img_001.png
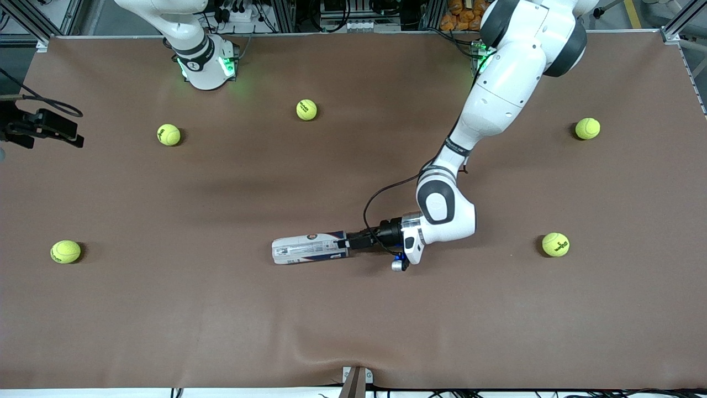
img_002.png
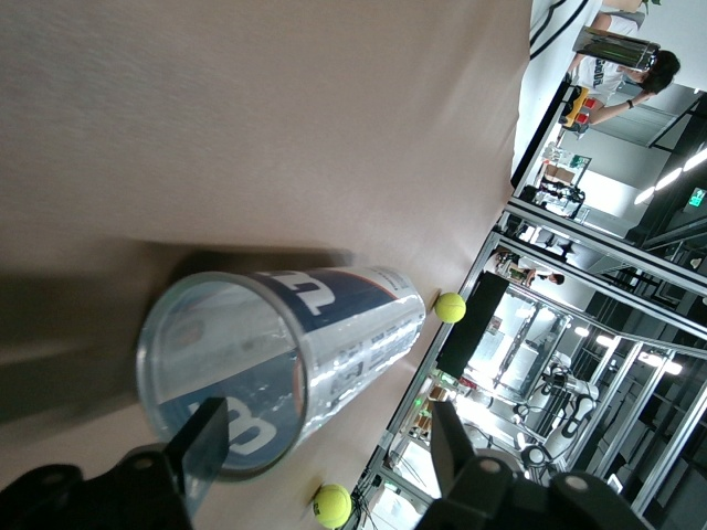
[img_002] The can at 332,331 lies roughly 4 cm from the fingertips.
